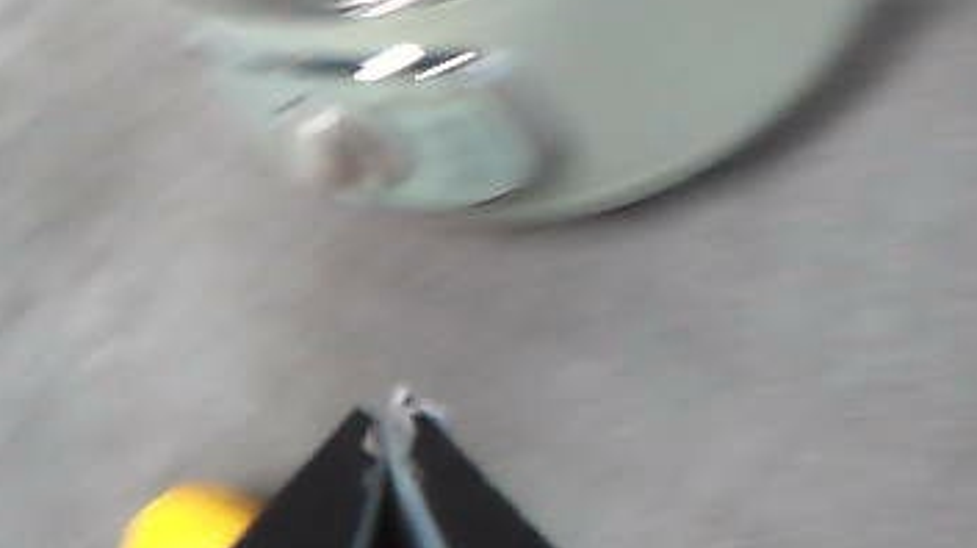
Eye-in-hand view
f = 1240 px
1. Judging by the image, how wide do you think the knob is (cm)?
about 3.7 cm
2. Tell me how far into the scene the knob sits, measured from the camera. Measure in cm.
about 37.7 cm
